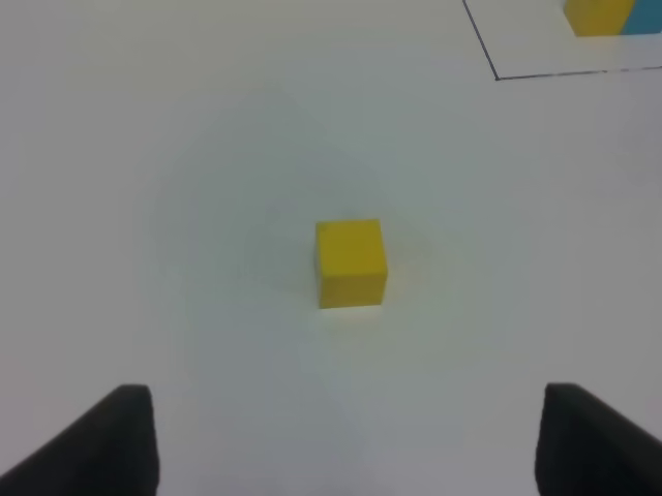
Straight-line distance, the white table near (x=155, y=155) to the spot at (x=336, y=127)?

13.4cm.

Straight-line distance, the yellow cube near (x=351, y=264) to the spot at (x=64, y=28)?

33.8cm.

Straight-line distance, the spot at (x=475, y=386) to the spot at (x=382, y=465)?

7.1cm.

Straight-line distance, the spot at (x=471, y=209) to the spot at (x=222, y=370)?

20.2cm.

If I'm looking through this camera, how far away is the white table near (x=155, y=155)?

44.6cm.

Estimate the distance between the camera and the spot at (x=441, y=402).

35.2cm.

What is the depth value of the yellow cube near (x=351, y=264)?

36.2cm.

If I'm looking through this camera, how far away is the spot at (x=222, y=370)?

35.4cm.

